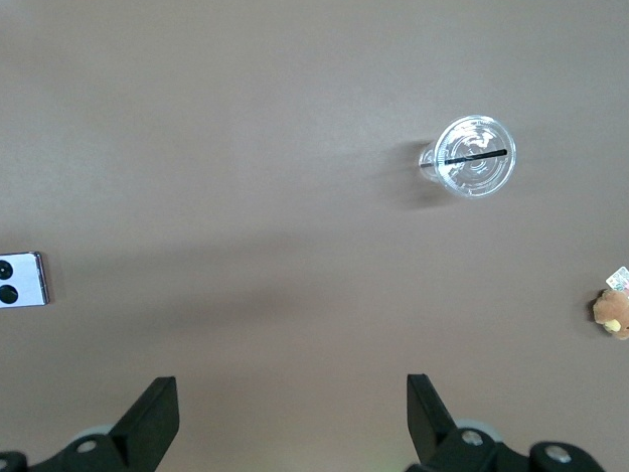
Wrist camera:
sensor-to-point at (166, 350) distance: 64.6 centimetres.
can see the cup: Y.
